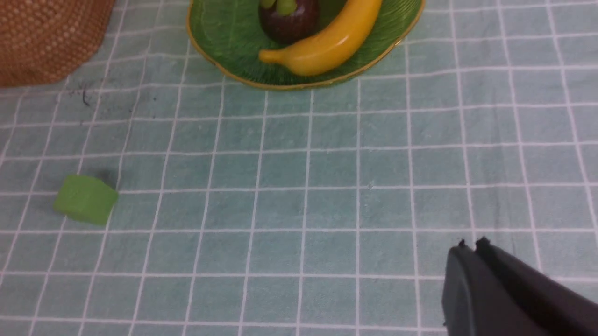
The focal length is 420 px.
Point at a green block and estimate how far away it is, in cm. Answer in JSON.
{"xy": [85, 199], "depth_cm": 39.0}
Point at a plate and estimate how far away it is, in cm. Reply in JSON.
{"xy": [224, 52], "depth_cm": 46.3}
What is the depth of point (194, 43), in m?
0.436
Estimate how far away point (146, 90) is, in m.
0.470
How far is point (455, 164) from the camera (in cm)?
38.2
